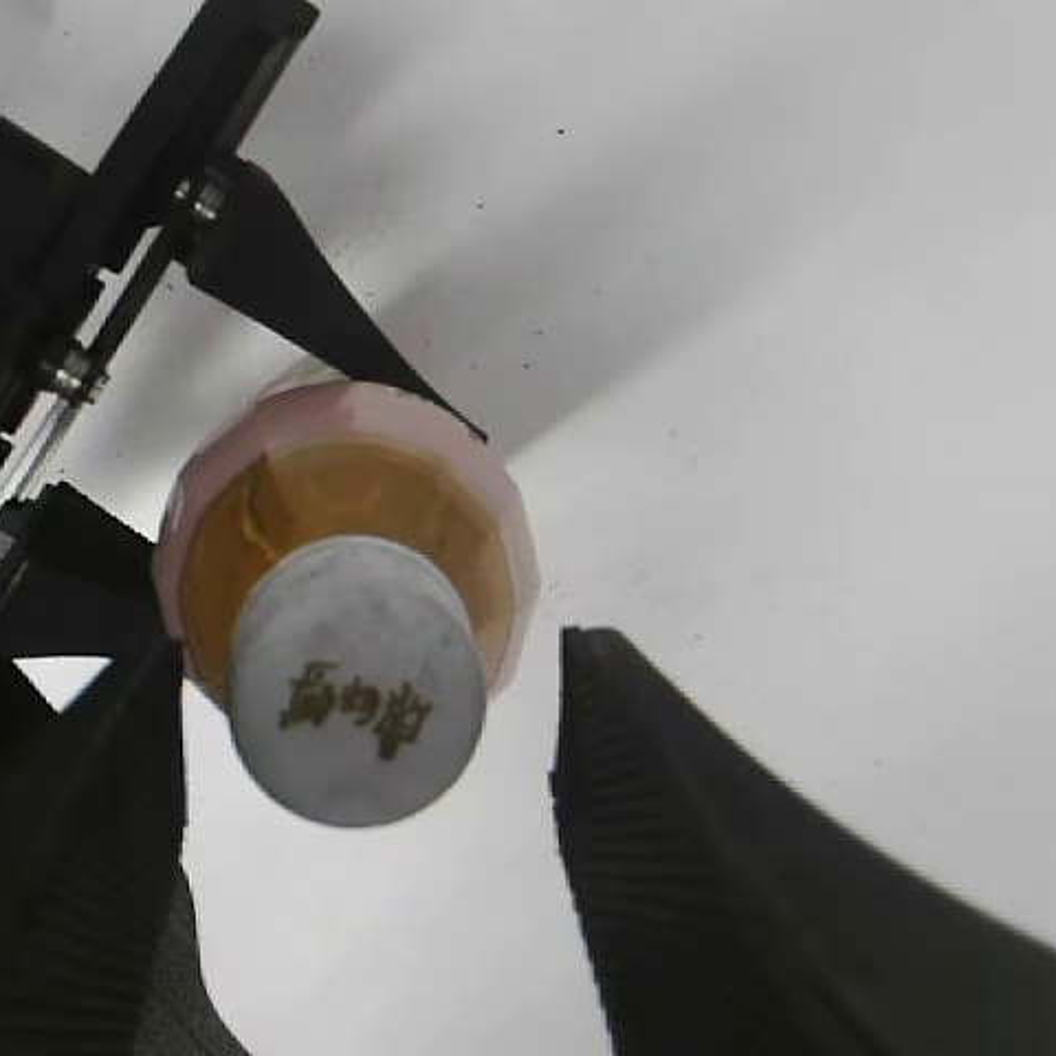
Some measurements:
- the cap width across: 27 millimeters
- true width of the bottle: 56 millimeters
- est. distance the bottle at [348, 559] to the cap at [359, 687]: 13 millimeters
